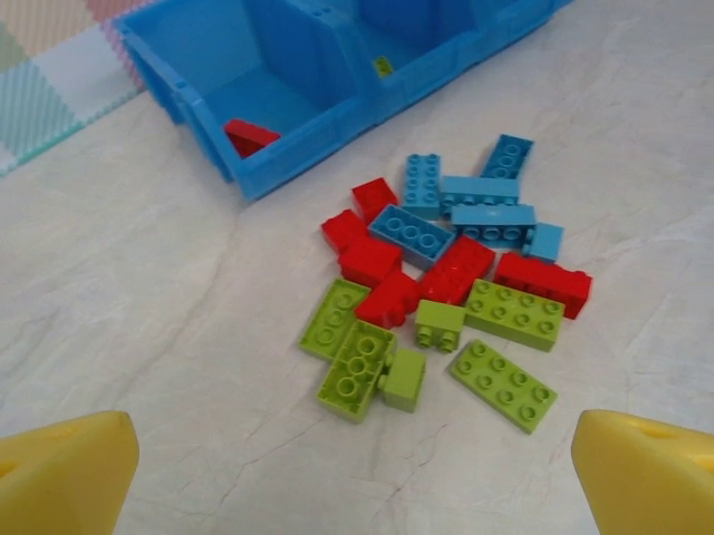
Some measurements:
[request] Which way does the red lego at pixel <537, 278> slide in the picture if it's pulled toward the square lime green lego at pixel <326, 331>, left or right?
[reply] Left
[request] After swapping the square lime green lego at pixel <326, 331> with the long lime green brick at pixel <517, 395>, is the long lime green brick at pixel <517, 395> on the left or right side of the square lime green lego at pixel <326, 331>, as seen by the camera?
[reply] Left
